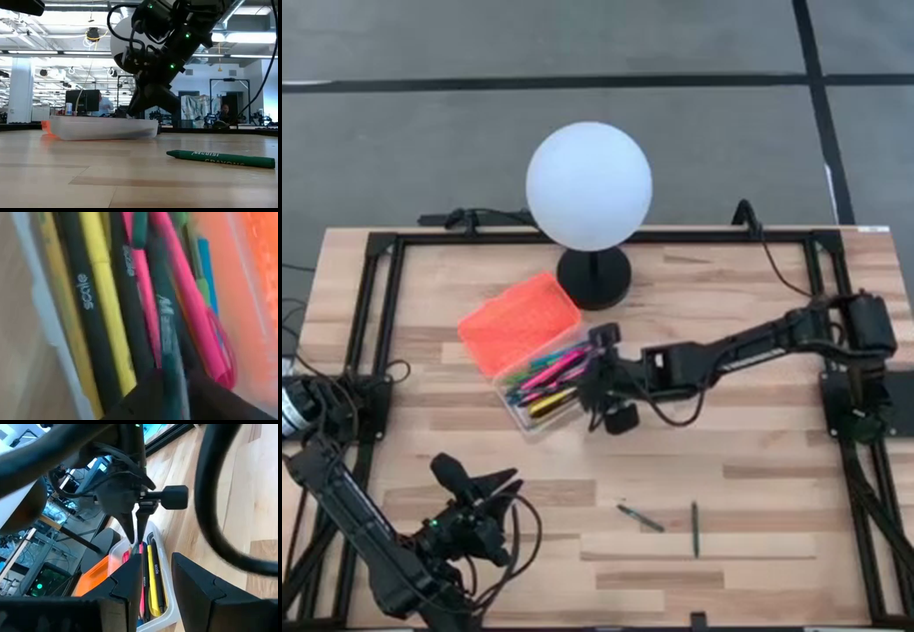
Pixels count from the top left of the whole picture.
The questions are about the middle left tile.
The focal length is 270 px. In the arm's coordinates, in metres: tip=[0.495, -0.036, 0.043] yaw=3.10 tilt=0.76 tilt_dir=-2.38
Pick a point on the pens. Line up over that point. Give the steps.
Pens: at (104, 298)
Spot straight below the gripper: (115, 380)
Gap right in the image ~ -0.017 m
Gap up in the image ~ 0.040 m
Image right, in the arm's axes = (cos(yaw), sin(yaw)) = (cos(3.10), sin(3.10)) = (-0.999, 0.042)
Image up, in the arm's axes = (-sin(yaw), cos(yaw)) = (-0.042, -0.999)
Move = gap right * image right + gap up * image up = -0.017 * (-0.999, 0.042) + 0.040 * (-0.042, -0.999) = (0.015, -0.041) m
Goal = tip + move = (0.495, -0.036) + (0.015, -0.041) = (0.510, -0.077) m
Distance to move = sqrt(0.015**2 + (-0.041)**2) = 0.044 m
Already lined up (within 0.02 m)? 0.044 >= 0.02, so no
